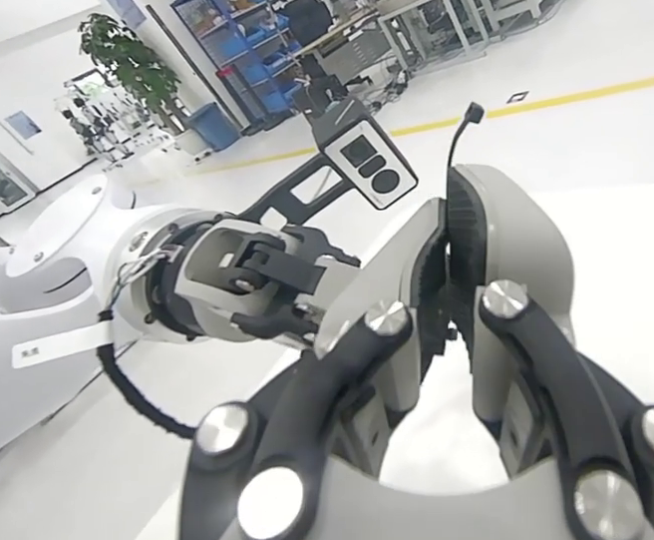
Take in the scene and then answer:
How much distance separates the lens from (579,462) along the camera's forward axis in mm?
62

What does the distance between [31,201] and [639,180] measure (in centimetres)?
724.5

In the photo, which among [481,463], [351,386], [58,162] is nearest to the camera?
[351,386]

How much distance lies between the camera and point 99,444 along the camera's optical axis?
2.320m

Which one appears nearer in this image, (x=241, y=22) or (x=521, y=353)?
(x=521, y=353)

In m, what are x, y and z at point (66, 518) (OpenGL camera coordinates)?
(-0.845, -0.830, -2.050)

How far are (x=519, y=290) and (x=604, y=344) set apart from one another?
0.330m

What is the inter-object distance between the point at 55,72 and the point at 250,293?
7.503 m

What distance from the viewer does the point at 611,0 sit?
2.498 metres

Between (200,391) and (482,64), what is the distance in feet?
9.054

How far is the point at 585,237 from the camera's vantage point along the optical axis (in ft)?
1.457

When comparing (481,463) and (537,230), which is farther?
(481,463)

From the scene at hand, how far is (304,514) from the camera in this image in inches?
2.57

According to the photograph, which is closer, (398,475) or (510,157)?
(398,475)

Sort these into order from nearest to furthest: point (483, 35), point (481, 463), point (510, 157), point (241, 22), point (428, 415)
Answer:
point (481, 463), point (428, 415), point (510, 157), point (483, 35), point (241, 22)

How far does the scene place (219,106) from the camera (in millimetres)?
4598

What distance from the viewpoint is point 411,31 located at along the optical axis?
355.4 cm

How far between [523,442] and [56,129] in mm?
7658

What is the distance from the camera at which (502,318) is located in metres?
0.082

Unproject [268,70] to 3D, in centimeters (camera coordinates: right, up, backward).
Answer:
(-53.7, 193.7, -431.7)

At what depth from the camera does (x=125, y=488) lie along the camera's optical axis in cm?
198.4

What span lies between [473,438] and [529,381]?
1.073 ft

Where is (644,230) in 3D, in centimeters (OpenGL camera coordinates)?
(32.9, 3.7, -39.5)
